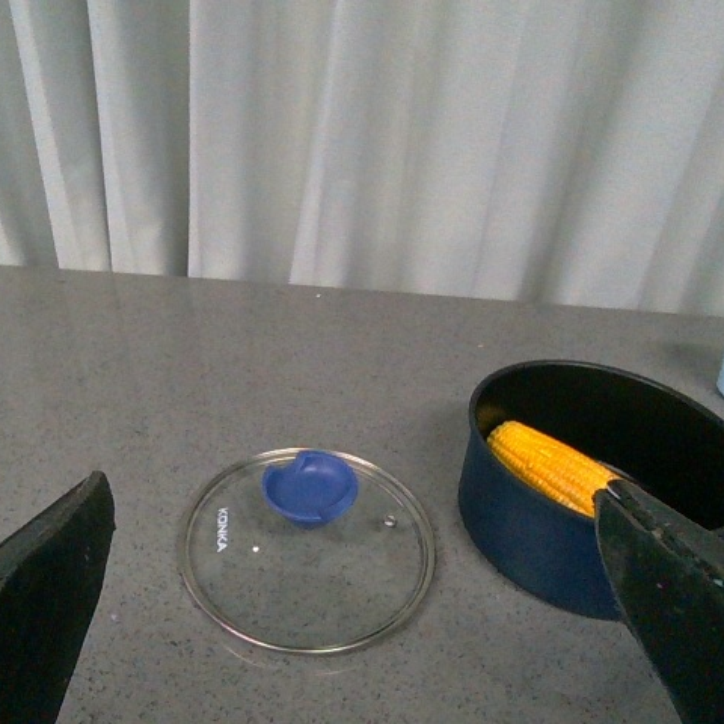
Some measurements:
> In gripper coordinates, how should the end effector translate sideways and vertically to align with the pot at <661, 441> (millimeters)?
right 252 mm; down 185 mm
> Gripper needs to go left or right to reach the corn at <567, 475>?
right
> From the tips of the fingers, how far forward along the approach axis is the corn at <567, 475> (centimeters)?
21.6 cm
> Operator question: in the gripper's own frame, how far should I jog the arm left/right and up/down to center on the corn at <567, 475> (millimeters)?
right 165 mm; down 177 mm
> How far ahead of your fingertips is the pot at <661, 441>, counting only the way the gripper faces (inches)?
10.4 in
